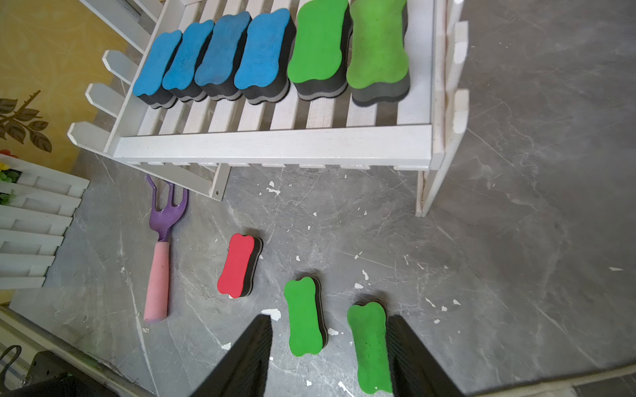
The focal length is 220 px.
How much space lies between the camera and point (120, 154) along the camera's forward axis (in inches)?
8.27

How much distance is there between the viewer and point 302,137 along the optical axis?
151 mm

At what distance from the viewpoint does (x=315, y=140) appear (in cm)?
14.8

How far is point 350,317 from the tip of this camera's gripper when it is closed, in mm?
148

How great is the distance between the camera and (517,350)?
0.197 metres

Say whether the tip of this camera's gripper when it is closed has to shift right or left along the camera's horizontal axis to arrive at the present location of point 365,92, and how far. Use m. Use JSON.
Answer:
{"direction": "right", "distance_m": 0.025}

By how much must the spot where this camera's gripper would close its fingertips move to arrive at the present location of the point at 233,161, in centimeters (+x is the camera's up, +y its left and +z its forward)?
(7.8, 7.0, 7.6)

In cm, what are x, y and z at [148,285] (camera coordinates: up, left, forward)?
(-12.2, 27.1, 34.3)

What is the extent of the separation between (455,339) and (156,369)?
0.373 metres

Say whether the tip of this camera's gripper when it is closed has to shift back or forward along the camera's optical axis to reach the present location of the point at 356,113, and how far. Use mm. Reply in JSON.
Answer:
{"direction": "forward", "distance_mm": 60}

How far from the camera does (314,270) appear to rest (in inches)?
10.68

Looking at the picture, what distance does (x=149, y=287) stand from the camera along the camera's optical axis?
0.313 m

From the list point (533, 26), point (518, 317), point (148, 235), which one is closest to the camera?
point (518, 317)

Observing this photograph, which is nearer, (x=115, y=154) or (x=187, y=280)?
(x=115, y=154)

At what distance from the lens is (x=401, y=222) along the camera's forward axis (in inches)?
10.03

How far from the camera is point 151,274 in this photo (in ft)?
1.050

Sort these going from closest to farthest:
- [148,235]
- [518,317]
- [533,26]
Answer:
[518,317], [533,26], [148,235]

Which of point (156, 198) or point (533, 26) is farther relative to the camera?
point (156, 198)

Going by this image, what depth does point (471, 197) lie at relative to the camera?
9.45 inches

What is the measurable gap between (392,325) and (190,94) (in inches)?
9.12

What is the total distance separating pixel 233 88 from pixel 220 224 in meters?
0.205

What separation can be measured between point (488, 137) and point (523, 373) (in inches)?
8.40

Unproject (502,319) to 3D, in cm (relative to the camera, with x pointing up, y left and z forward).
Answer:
(-10.3, -16.4, 20.6)

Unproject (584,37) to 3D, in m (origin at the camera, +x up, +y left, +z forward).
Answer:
(0.170, -0.290, 0.249)

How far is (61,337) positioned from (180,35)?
0.491 meters

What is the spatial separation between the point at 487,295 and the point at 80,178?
0.699 meters

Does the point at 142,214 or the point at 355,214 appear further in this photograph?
the point at 142,214
